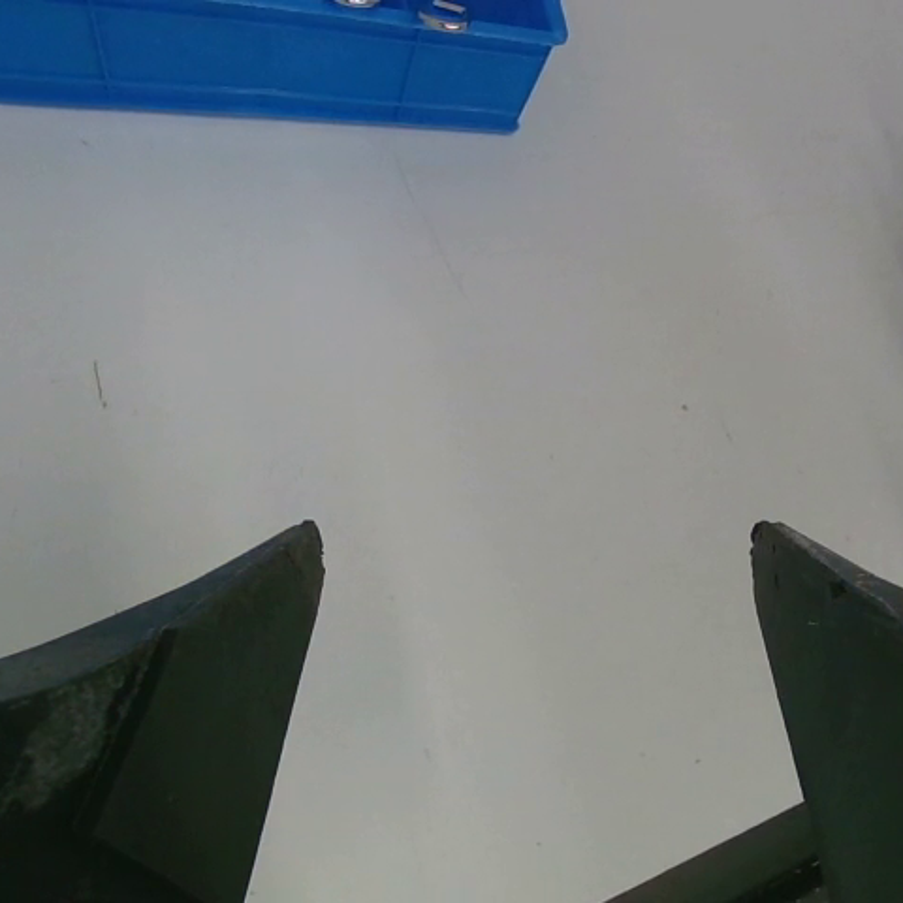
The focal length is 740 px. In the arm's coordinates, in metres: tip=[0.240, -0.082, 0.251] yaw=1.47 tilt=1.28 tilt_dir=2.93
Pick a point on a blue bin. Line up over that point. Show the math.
Blue bin: at (443, 64)
Going straight down, the gripper lands at: (371, 666)
Error right in the picture ≈ 0.005 m
Error up in the picture ≈ 0.340 m
Picture right, in the arm's axes = (cos(yaw), sin(yaw)) = (cos(1.47), sin(1.47)) = (0.101, 0.995)
Picture up, in the arm's axes = (-sin(yaw), cos(yaw)) = (-0.995, 0.101)
Move = error right × picture right + error up × picture up = 0.005 × (0.101, 0.995) + 0.340 × (-0.995, 0.101) = (-0.338, 0.039) m
New position = tip + move = (0.240, -0.082) + (-0.338, 0.039) = (-0.098, -0.043) m
Distance to move = √((-0.338)² + 0.039²) = 0.340 m
Lined up before the move (within 0.02 m)? 0.340 ≥ 0.02, so no
